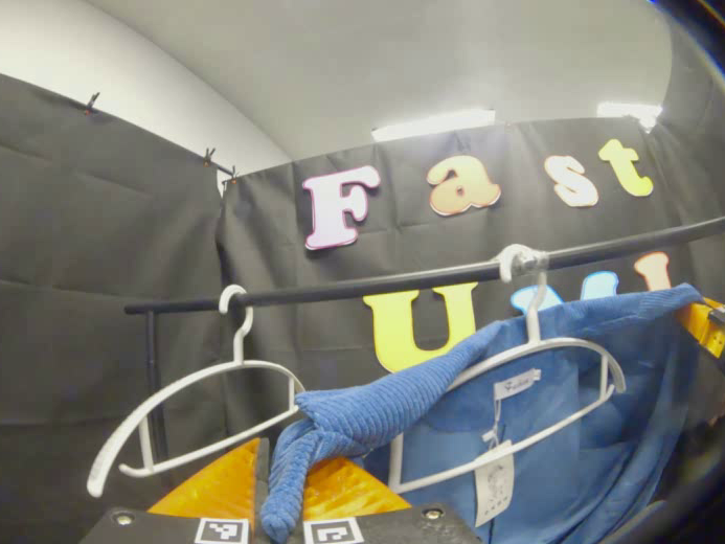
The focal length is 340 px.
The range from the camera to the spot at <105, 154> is 0.792 m.
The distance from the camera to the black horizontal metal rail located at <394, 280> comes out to 0.320 m.
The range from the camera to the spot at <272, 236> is 1.183 m.
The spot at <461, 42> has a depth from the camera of 1.793 m.
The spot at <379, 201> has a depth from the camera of 1.164 m.
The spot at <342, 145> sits 3.174 m from the camera.
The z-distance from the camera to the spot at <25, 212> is 0.517 m.
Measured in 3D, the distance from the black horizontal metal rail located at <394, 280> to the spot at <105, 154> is 1.078 m.
